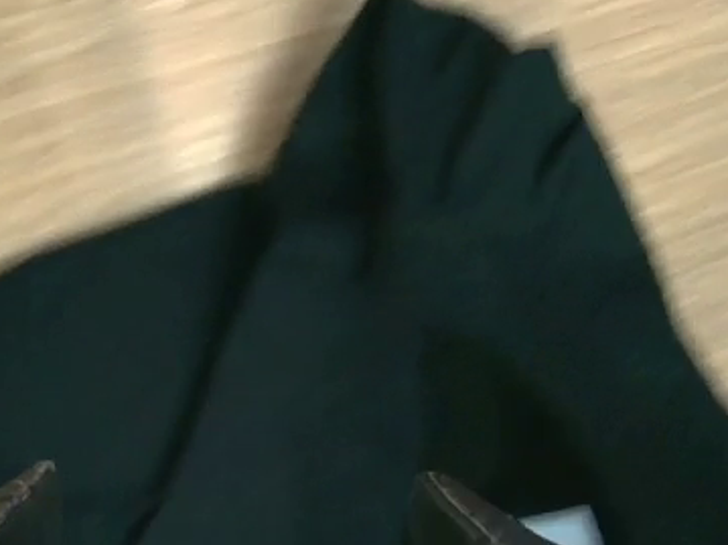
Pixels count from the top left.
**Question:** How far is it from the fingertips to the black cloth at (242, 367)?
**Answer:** 0.161 meters from the fingertips.

